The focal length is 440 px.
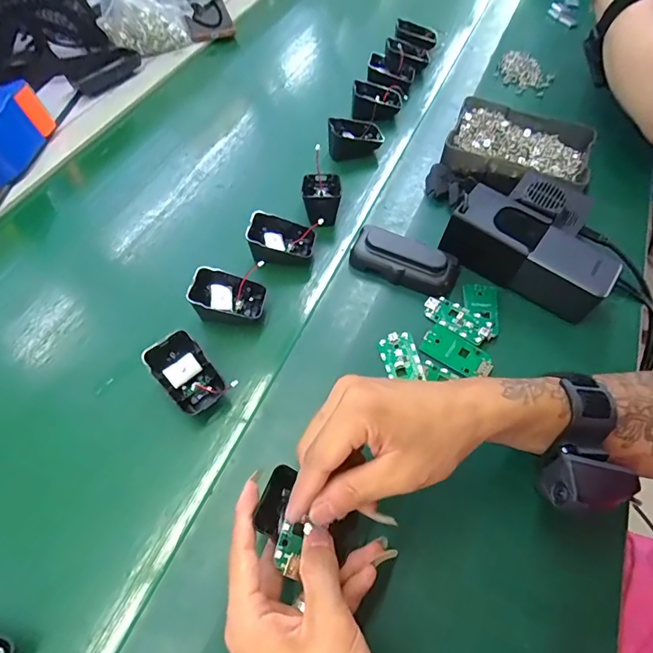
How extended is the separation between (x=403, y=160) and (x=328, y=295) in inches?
9.52

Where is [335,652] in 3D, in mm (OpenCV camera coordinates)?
(5, 163, 218)

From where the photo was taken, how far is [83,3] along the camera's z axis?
685mm

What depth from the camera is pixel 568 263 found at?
40.3 centimetres

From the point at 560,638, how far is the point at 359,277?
0.329 metres

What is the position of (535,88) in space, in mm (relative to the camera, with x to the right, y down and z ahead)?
(316, -360, 662)

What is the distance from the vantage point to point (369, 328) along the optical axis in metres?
0.419

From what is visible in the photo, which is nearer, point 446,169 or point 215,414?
point 215,414

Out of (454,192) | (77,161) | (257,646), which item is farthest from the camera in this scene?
(77,161)

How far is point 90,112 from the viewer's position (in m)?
0.622

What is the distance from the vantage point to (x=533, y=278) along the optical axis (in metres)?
0.420

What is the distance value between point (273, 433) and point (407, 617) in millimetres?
159

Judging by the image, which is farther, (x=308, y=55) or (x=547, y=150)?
(x=308, y=55)

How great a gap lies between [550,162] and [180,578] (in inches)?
21.84

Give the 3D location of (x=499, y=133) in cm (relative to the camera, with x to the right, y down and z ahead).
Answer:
(21.6, -24.1, 54.7)

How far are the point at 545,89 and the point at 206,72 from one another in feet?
1.788

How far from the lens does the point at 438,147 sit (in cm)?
56.9

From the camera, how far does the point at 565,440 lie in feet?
0.973

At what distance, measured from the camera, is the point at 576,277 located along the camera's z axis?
0.395 meters

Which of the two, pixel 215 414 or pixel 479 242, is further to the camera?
pixel 479 242

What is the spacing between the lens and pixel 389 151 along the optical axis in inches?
22.87

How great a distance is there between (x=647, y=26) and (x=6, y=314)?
32.40 inches

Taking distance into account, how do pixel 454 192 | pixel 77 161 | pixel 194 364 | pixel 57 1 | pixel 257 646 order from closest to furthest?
pixel 257 646
pixel 194 364
pixel 454 192
pixel 77 161
pixel 57 1
